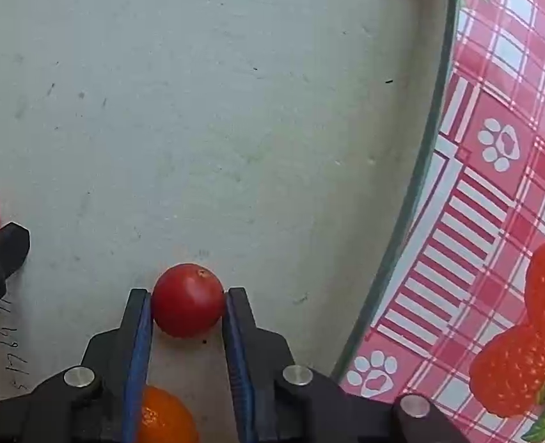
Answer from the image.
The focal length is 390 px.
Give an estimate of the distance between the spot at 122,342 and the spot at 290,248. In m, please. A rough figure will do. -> 0.06 m
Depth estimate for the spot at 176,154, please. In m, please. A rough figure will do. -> 0.13 m
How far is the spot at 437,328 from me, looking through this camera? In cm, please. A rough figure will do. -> 13 cm
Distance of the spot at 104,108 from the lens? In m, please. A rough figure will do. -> 0.13 m
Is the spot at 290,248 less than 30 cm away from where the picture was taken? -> yes
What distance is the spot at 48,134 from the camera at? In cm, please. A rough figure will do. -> 13 cm
